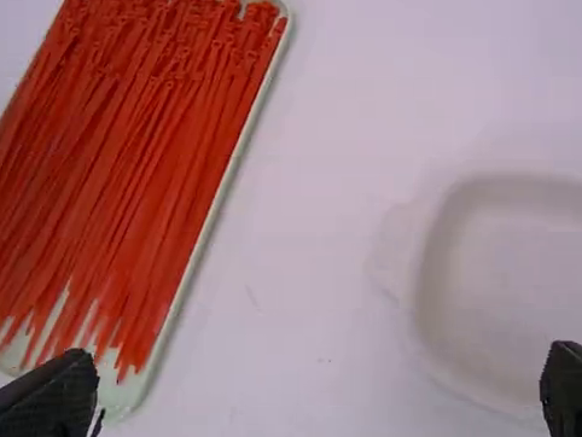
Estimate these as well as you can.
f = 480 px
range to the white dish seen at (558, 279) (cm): 29.2
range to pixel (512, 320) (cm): 29.4
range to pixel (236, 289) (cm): 36.0
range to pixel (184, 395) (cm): 34.9
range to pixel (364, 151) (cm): 36.0
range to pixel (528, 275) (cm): 29.8
